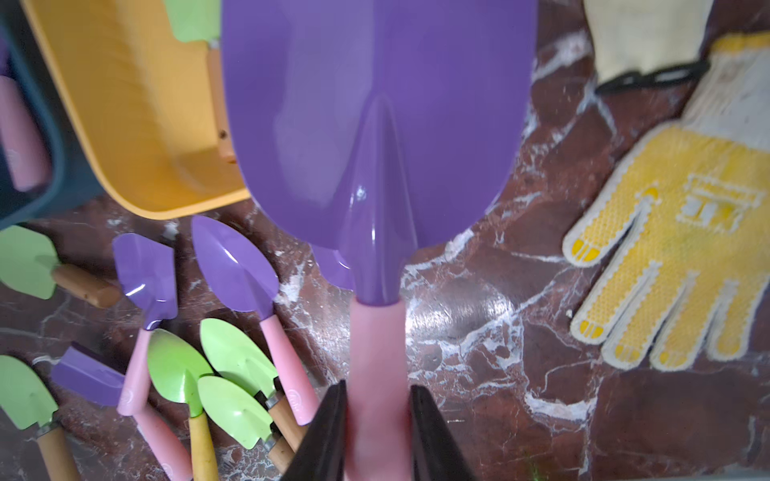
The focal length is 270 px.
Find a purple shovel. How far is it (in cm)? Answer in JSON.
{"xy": [375, 94], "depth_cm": 7.4}
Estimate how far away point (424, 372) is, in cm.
27.6
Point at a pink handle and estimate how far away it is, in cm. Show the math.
Pixel: (378, 458)
Opposite edges: (347, 390), (408, 390)
Apparent size = 408 - 347 = 61 px
Physical size: about 1.8 cm
Distance = focal length * physical size / apparent size = 270 * 1.8 / 61 = 8.0 cm
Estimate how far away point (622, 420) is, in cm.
25.8
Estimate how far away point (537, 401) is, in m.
0.27
